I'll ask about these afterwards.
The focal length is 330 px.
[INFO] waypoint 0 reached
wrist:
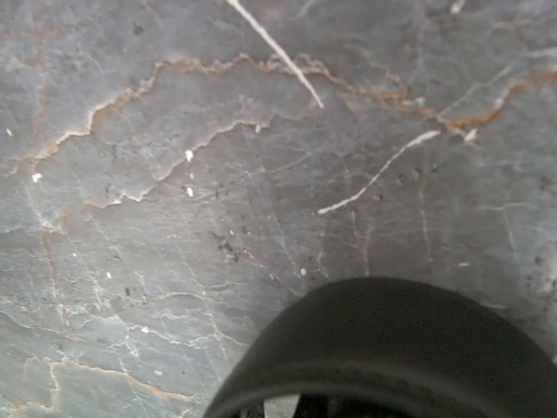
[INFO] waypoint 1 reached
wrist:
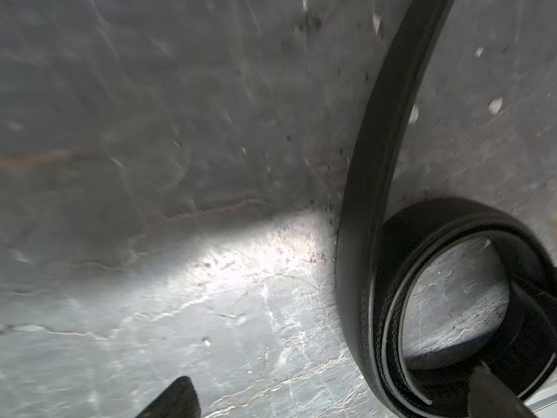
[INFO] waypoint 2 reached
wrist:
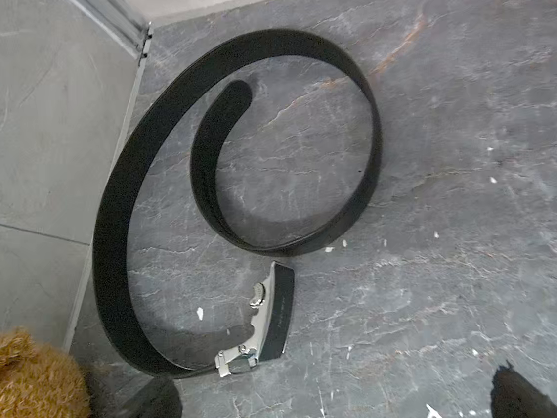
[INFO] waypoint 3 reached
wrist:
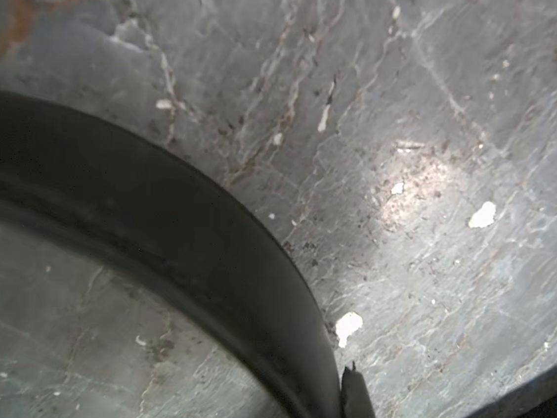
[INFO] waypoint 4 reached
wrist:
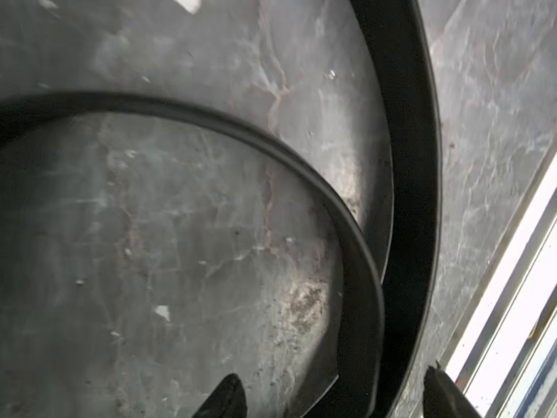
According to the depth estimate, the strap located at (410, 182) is 12 cm from the camera.
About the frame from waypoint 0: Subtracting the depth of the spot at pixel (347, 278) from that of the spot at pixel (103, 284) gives 4 cm.
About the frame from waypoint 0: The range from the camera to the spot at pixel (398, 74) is 6 cm.
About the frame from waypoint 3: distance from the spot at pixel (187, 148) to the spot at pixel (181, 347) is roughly 6 cm
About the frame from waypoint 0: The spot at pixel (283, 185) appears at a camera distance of 8 cm.
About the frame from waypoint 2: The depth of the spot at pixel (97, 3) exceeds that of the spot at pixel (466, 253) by 24 cm.
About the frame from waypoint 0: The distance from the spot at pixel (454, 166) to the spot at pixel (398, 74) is 2 cm.
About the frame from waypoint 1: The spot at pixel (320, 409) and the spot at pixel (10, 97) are 18 cm apart.
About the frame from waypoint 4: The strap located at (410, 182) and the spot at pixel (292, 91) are 5 cm apart.
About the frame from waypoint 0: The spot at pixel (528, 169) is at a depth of 5 cm.
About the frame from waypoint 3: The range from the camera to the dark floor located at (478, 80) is 7 cm.
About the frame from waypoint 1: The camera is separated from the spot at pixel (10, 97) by 12 cm.
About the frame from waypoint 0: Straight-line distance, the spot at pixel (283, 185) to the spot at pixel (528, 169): 5 cm.
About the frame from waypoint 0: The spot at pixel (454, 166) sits 6 cm from the camera.
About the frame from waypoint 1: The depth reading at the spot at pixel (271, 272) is 15 cm.
